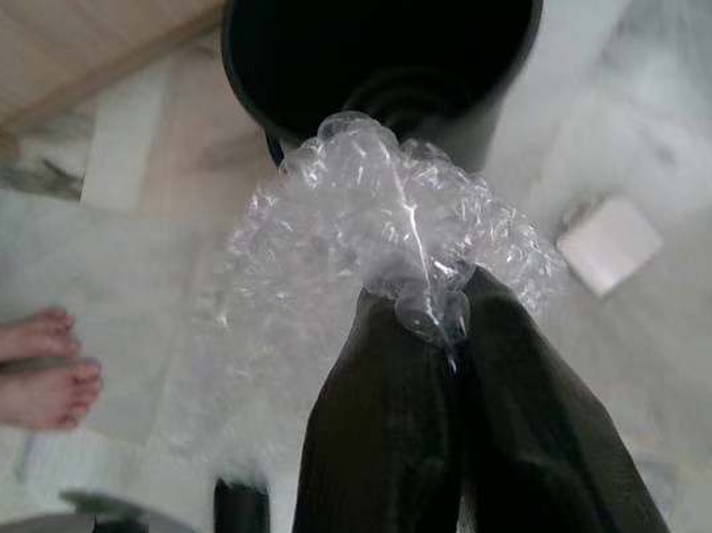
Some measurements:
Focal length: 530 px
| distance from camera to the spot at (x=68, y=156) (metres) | 0.864 |
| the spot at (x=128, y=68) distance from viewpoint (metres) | 0.825 |
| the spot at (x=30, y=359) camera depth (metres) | 0.795 |
